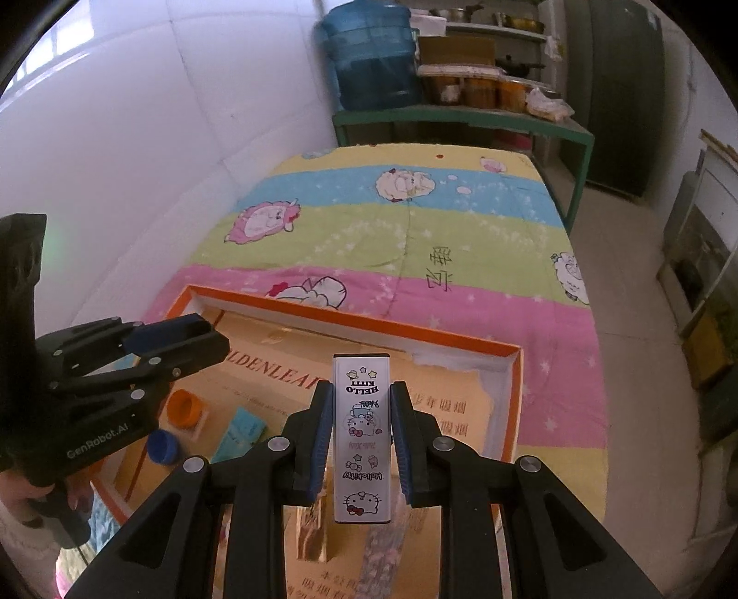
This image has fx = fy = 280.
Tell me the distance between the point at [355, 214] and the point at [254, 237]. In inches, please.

roughly 5.3 in

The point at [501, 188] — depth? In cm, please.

About 33.8 cm from the camera.

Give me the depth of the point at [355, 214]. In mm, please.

Looks like 332 mm.

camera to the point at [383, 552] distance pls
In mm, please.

Around 110 mm.

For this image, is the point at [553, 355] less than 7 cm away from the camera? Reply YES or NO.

NO

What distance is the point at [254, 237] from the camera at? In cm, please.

The depth is 34.3 cm.

